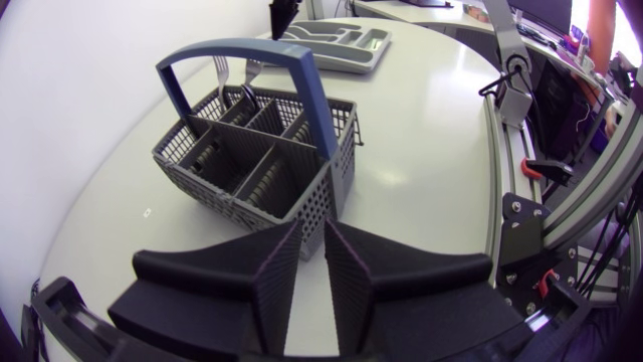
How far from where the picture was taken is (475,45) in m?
1.514

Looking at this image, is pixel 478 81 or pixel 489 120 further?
pixel 478 81

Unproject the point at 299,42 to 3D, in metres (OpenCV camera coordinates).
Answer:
(-0.034, -0.335, 0.566)

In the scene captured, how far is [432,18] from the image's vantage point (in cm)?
81.4

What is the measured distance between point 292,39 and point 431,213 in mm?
560

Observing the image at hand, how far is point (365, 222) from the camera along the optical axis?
0.270 meters

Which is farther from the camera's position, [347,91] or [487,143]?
[347,91]

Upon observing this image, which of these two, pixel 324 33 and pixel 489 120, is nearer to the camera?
pixel 489 120

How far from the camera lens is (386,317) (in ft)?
0.109

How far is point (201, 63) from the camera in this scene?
0.729 meters

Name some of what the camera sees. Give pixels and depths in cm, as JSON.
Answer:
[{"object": "basket", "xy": [300, 205], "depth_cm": 18.1}, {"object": "organizer", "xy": [337, 40], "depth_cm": 55.0}, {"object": "forks", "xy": [222, 73], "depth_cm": 30.4}]

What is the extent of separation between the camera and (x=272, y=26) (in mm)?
378

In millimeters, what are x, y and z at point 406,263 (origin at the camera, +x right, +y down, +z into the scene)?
(21, 22, 44)

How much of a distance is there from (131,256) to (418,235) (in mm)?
444

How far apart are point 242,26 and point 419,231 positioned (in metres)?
0.995

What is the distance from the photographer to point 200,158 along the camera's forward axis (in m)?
0.253

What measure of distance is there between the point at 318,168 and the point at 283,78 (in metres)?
0.395

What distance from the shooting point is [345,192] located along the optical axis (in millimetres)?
280
